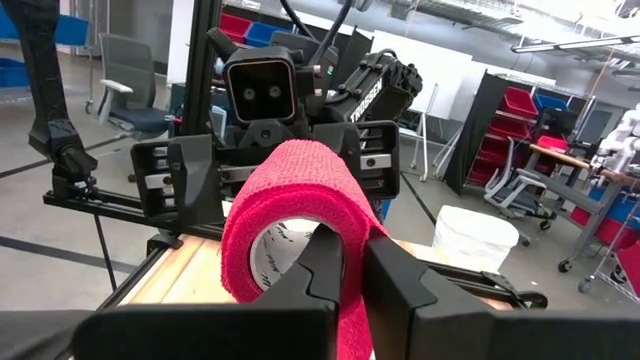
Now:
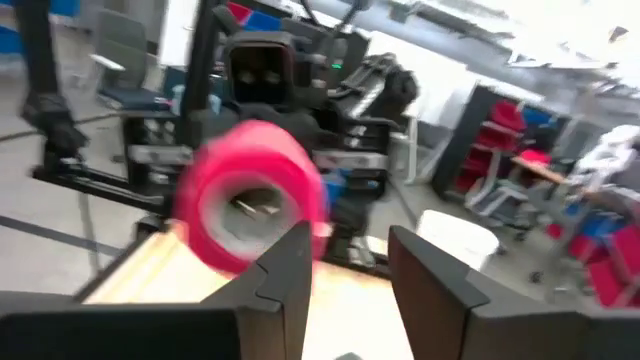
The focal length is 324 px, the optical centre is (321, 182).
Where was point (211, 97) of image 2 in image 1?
[214, 109]
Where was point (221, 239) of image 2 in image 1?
moved
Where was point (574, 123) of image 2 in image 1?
[592, 104]
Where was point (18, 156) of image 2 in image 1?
[40, 183]
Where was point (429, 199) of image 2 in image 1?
[445, 194]
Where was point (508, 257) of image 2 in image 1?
[532, 248]
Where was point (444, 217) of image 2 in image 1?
[461, 212]
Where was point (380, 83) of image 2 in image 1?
[378, 82]
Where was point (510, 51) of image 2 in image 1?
[518, 36]
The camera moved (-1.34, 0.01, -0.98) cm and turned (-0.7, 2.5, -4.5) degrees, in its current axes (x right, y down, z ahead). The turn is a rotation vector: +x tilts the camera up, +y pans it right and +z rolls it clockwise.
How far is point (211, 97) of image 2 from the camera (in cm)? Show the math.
Same point in image 1: (214, 109)
Lens distortion: small
With the camera's turn undone = (214, 109) rotated by (0.7, -2.5, 4.5) degrees = (204, 95)
Disparity in x = 204 - 211 = -7 px, too small to triangulate
Estimated depth: about 59.7 cm
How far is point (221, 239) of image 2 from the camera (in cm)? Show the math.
Same point in image 1: it moved, so can't triangulate
Estimated depth: about 11.5 cm
